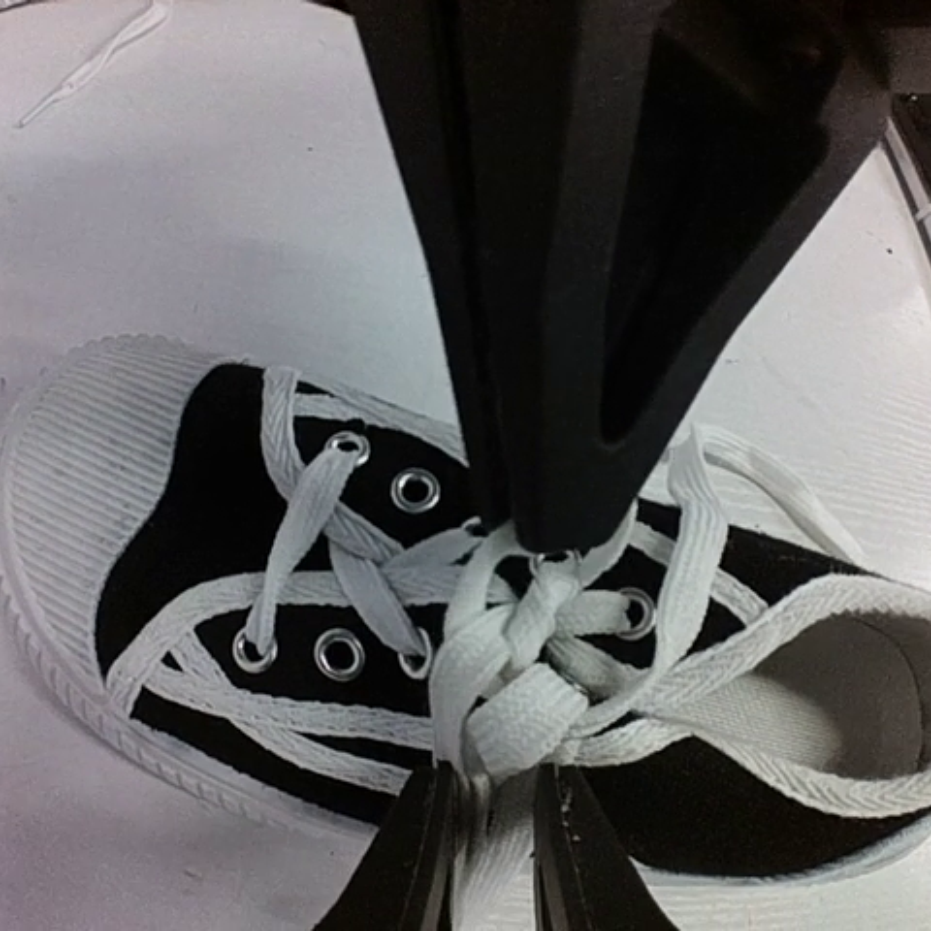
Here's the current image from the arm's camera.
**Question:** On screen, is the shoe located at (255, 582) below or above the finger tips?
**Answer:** above

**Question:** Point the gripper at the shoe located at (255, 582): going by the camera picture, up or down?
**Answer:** up

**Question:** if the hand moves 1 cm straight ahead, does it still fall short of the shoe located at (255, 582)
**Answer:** yes

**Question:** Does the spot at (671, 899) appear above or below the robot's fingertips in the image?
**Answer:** below

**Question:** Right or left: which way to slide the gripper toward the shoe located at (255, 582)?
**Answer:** left

